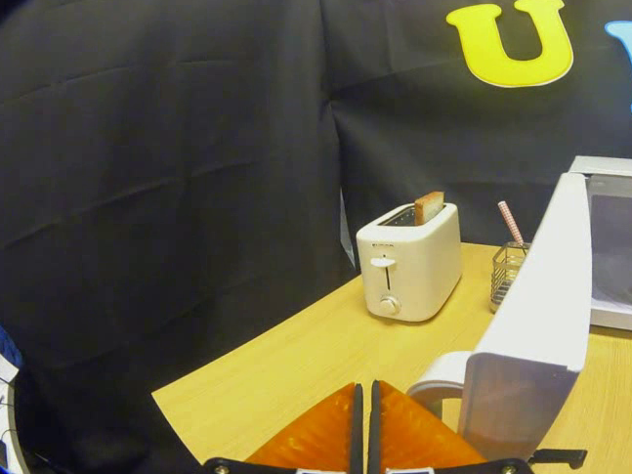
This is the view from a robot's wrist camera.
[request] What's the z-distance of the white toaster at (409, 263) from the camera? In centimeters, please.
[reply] About 43.7 centimeters
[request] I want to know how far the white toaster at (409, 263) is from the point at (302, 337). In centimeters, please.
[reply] About 21.6 centimeters
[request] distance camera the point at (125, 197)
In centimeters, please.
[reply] About 64.8 centimeters
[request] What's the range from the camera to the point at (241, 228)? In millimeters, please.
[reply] About 853 millimeters
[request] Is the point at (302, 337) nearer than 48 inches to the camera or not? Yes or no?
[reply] Yes
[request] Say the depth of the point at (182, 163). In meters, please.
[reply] About 0.729 meters
